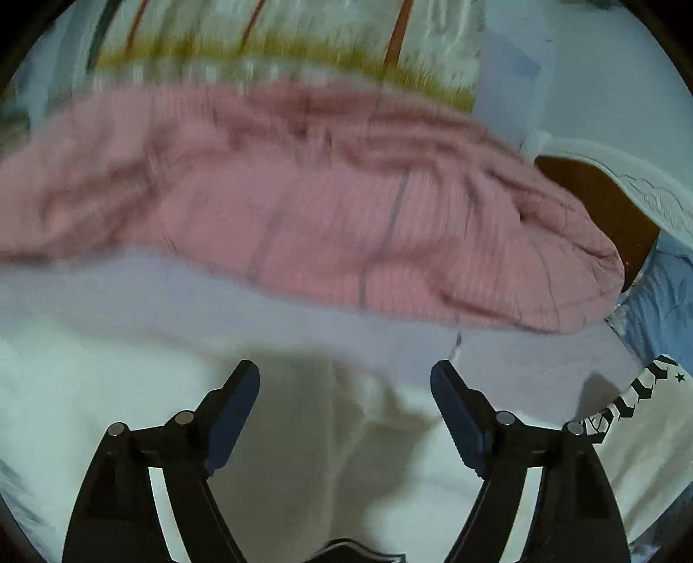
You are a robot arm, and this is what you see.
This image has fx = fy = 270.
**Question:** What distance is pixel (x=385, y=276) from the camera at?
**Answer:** 10.8 inches

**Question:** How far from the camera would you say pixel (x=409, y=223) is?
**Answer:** 10.3 inches

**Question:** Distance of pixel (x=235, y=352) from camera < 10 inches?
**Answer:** yep

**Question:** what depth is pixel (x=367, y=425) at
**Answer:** 7.0 inches

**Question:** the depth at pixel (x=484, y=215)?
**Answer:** 11.2 inches

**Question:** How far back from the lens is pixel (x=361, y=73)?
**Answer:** 23.4 inches

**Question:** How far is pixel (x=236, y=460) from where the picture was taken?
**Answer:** 5.4 inches

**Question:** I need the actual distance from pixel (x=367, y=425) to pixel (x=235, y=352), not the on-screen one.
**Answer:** 4.8 inches

